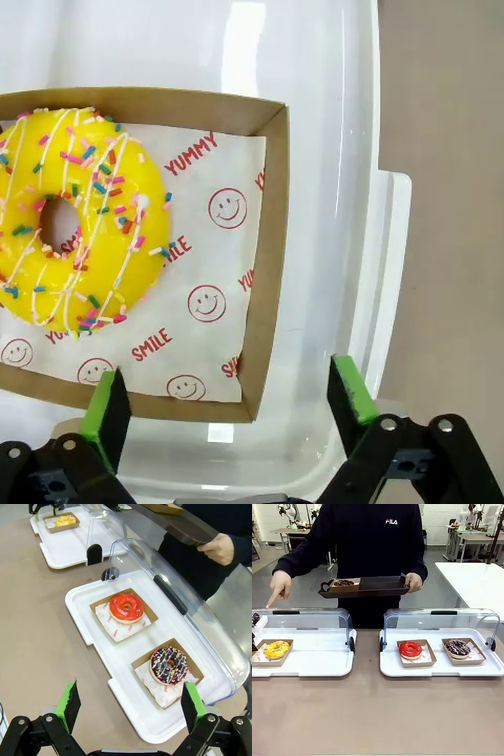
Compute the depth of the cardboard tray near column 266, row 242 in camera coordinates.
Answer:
Depth: 0.156 meters.
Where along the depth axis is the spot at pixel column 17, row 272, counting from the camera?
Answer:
Roughly 0.132 meters.
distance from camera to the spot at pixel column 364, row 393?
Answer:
The depth is 0.116 meters.
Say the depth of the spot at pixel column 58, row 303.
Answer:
Roughly 0.134 meters.
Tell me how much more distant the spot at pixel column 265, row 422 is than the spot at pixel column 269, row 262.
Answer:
The gap is 0.027 meters.
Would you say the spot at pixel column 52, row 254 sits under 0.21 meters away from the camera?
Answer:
Yep.
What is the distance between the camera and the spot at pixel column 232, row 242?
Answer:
Approximately 0.167 meters.
